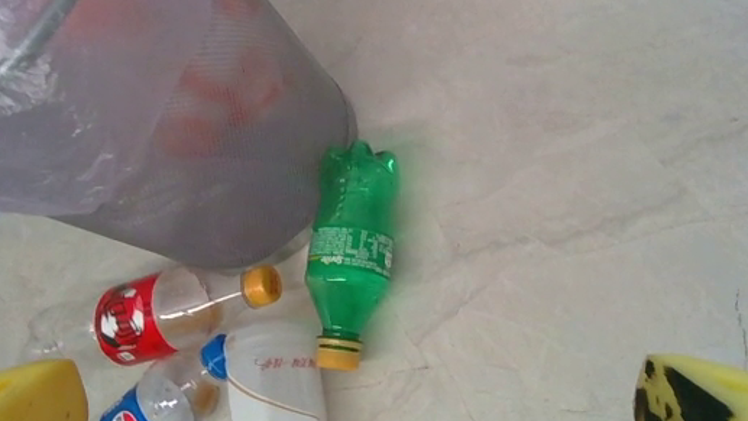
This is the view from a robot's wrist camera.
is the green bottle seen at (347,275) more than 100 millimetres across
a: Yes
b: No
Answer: b
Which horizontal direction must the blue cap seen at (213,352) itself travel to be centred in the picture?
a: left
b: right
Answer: b
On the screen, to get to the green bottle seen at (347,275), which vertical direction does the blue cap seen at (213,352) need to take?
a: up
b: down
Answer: a
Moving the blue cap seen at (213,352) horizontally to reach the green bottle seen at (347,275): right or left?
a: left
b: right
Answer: b
